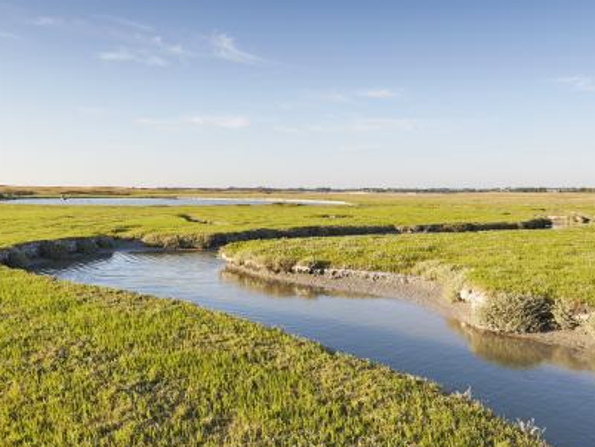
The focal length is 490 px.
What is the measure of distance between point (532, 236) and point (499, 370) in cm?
3266

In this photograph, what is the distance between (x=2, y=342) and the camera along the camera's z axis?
15.9 metres

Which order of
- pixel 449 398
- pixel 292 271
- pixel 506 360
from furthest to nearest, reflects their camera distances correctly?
pixel 292 271 → pixel 506 360 → pixel 449 398

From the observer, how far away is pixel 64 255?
4480 centimetres

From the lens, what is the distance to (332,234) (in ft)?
194

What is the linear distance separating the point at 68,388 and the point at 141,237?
42.1 meters

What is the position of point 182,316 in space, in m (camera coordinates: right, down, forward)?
(-4.51, 3.63, 20.04)

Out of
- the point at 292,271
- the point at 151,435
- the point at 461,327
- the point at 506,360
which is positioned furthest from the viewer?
the point at 292,271

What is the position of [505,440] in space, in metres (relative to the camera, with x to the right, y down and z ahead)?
(4.34, 4.49, 10.39)

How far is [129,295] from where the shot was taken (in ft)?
78.3

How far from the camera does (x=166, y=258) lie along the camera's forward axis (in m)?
44.7

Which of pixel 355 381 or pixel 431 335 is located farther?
pixel 431 335

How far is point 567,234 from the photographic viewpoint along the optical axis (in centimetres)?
4748

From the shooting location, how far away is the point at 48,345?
618 inches

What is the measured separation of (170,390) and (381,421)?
5178 millimetres

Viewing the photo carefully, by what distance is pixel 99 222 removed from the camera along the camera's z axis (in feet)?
212

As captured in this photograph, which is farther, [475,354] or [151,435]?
[475,354]

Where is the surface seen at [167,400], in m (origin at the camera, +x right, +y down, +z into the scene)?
(-3.01, 4.11, 12.04)

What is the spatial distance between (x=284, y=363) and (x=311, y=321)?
959cm

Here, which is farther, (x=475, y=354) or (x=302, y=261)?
(x=302, y=261)

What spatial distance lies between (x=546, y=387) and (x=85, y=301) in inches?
725

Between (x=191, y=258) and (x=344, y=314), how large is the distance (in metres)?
22.8

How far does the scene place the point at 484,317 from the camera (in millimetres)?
22067
